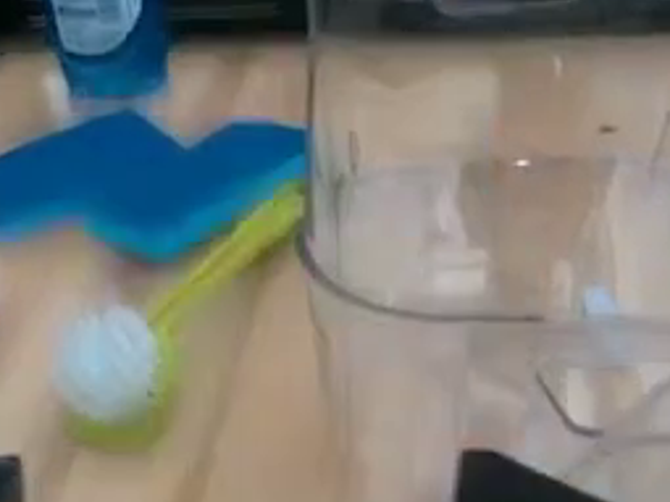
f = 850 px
From the viewpoint of this photo, pixel column 426, row 98 is 39.6 cm away.
The Euclidean distance from pixel column 240, row 469 to pixel column 253, row 335 measures 5.3 cm.
Checking pixel column 253, row 335 against pixel column 240, row 469, the one with less depth is pixel column 240, row 469.
